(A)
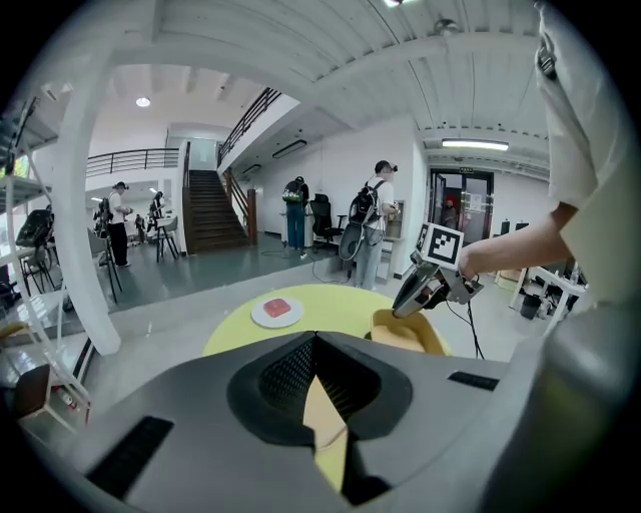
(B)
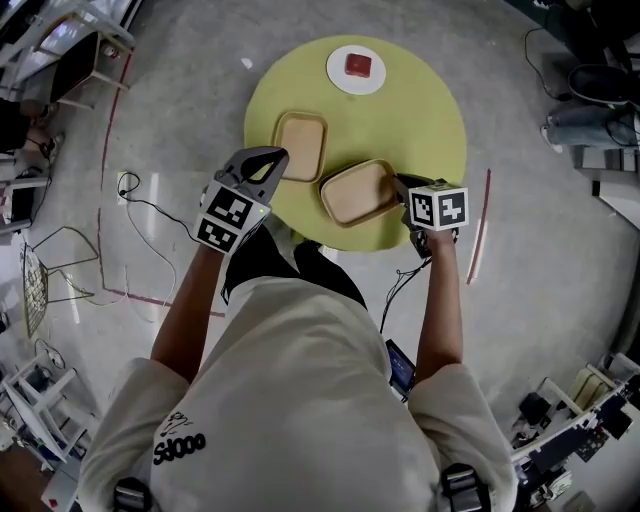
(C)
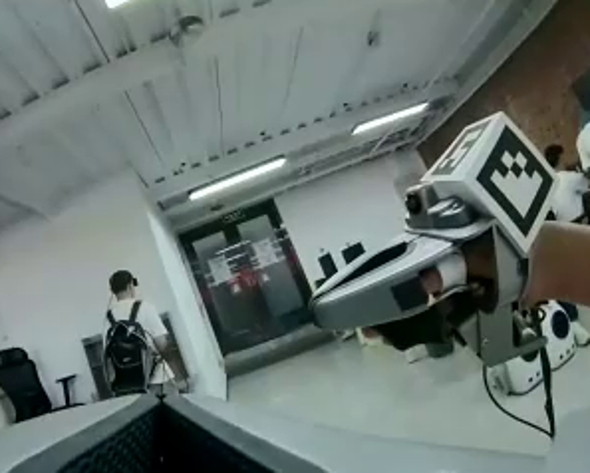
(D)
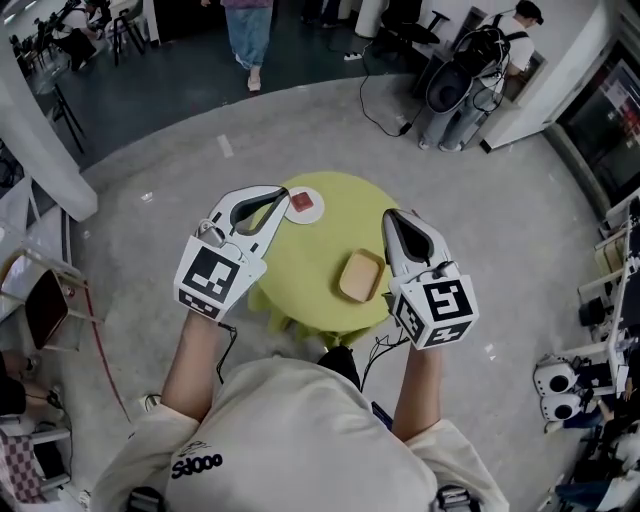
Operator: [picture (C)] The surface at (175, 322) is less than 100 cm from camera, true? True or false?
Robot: false
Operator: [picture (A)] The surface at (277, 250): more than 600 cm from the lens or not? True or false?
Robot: false
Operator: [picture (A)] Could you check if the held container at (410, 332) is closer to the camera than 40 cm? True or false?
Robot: true
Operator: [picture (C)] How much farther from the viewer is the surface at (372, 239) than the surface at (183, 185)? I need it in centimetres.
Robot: 177 cm
